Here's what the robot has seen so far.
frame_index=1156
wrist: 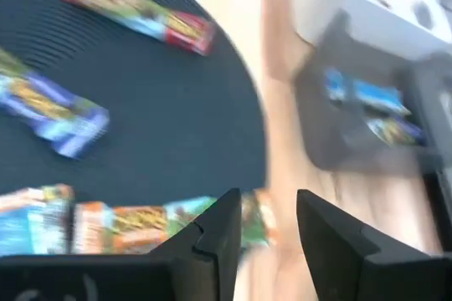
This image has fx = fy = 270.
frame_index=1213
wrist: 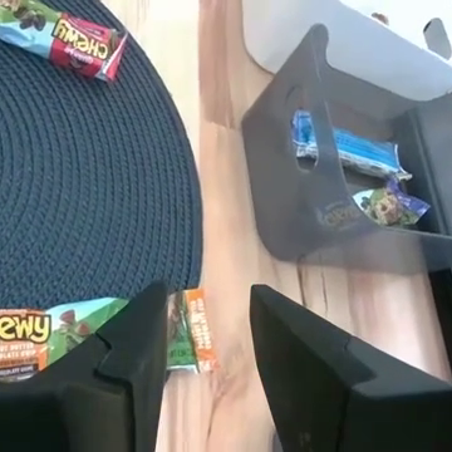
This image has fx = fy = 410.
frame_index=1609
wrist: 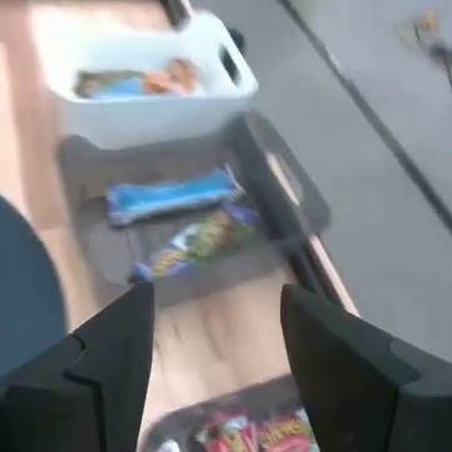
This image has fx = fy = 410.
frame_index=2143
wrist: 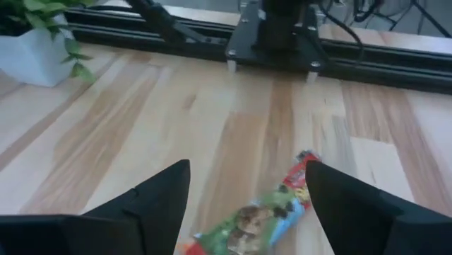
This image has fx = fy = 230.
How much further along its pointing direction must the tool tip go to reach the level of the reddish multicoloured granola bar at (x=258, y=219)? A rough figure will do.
1 inch
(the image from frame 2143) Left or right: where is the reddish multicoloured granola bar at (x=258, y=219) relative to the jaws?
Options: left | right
right
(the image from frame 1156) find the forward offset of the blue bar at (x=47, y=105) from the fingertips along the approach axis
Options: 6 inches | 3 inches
3 inches
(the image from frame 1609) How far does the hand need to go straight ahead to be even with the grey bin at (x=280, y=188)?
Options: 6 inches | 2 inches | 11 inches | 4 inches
11 inches
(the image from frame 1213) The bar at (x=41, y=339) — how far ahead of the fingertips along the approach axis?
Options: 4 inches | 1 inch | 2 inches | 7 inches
2 inches
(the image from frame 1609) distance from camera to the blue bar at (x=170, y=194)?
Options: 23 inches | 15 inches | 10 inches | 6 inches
15 inches
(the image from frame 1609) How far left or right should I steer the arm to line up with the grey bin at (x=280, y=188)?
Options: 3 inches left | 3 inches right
3 inches right
